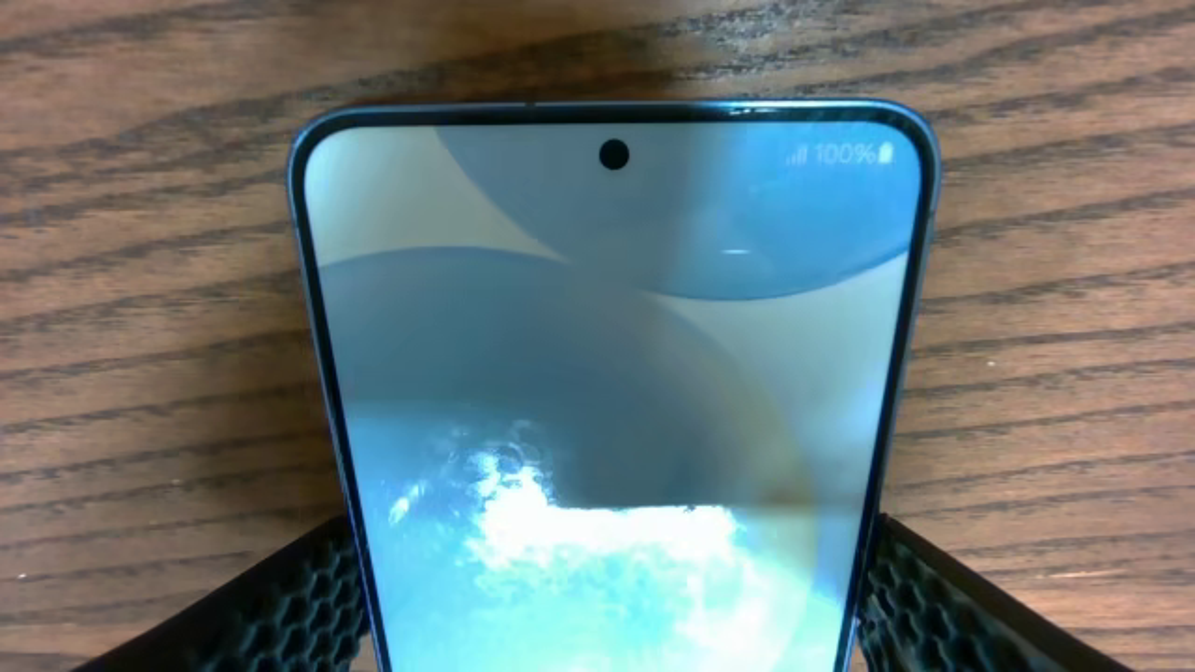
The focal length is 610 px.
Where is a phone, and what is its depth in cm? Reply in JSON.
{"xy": [611, 277], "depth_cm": 7.3}
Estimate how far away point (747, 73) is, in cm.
7.4
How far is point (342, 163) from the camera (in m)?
0.070
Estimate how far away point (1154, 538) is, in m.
0.102
